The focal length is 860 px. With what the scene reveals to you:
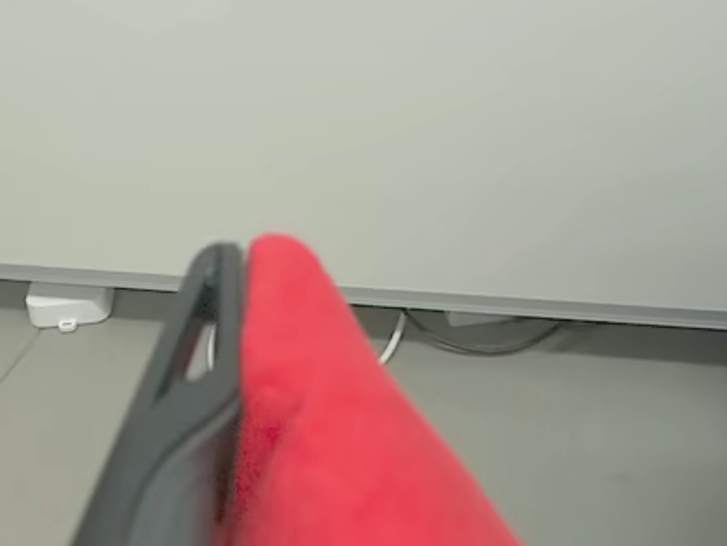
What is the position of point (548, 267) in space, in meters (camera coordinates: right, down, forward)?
(0.162, -0.006, 0.791)

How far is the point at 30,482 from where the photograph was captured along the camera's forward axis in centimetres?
74.5

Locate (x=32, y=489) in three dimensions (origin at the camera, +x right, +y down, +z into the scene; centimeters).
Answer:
(-29.6, 19.3, 73.9)

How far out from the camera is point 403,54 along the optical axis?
0.685 m

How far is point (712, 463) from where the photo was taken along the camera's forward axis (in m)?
0.760

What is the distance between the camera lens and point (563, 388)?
32.83 inches

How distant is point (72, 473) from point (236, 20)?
1.394 feet

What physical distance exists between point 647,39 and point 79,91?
1.568 feet

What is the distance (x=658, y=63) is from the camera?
663 mm

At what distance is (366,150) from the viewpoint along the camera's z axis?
74.1 cm

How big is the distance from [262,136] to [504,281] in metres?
0.259

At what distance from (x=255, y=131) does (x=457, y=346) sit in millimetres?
307

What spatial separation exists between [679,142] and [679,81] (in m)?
0.053

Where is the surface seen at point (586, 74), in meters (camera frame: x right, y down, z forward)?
(0.170, -0.154, 0.675)

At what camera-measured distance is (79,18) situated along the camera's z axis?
2.302 feet

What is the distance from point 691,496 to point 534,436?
0.131 metres

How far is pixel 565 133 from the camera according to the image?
0.709m

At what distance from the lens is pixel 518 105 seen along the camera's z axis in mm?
698
